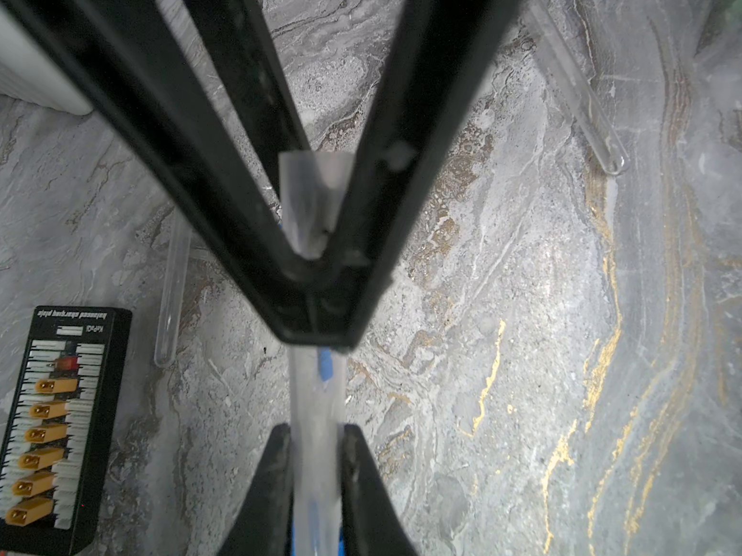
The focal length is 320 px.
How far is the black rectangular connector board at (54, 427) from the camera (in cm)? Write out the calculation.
True size ~ 6.9 cm
Edge pixels: (8, 420), (110, 437)
Apparent size = sqrt((110 - 8)**2 + (437 - 420)**2) = 103 px
Depth = focal length * true size / apparent size = 320 * 6.9 / 103 = 21.4 cm
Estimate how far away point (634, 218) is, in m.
0.207
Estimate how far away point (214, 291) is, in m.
0.237
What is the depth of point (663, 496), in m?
0.172
